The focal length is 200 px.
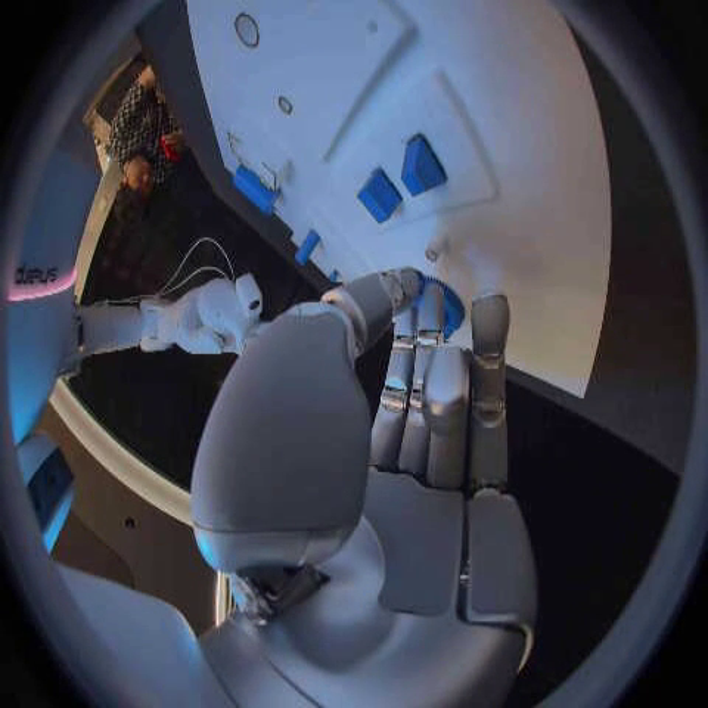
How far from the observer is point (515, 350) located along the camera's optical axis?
0.152 meters

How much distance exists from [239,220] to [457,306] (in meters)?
0.687

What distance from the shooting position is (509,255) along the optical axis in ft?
0.295

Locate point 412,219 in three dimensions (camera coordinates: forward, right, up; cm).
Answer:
(11.9, 3.8, 7.2)

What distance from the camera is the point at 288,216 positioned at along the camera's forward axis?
0.269 metres

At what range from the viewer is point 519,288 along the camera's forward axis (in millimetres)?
100

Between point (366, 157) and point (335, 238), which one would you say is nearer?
point (366, 157)

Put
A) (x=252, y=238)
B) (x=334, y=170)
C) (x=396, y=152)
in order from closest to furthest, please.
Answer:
(x=396, y=152) < (x=334, y=170) < (x=252, y=238)

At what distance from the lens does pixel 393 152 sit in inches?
3.33

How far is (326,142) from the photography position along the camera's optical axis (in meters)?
0.103

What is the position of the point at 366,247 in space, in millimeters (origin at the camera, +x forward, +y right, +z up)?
(197, 11, 90)

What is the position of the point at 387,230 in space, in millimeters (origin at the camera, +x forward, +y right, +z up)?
(151, 26, 81)

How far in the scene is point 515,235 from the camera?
7.7 centimetres

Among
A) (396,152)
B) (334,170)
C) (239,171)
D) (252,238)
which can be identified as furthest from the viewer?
(252,238)

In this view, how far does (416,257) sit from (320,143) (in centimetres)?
10.4

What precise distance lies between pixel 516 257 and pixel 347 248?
0.184m

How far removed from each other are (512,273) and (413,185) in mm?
77

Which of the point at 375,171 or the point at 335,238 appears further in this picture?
the point at 335,238

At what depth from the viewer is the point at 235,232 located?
54.4cm

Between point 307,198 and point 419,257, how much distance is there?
133mm

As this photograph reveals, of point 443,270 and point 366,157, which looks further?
point 443,270

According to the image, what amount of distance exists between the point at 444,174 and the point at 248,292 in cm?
29.6

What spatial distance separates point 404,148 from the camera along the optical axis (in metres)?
0.078
